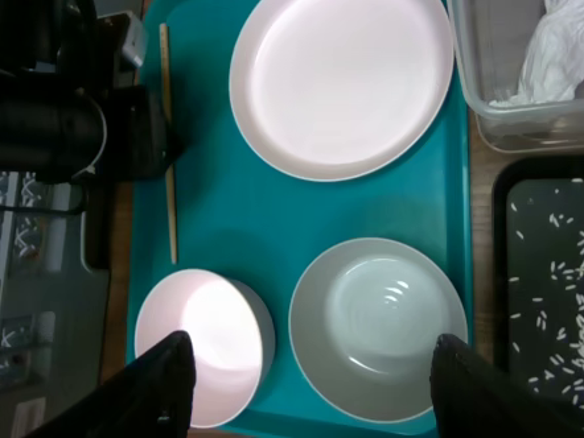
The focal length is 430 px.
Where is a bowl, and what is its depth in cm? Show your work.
Pixel: (374, 301)
Edge pixels: (334, 406), (413, 249)
Apparent size = √((413 − 334)² + (406 − 249)²) = 176 px
Physical size ≈ 12.2 cm
Distance = focal length × physical size / apparent size = 430 × 12.2 / 176 = 29.8 cm
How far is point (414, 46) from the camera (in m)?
0.334
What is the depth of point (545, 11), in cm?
30.1
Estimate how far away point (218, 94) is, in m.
0.404
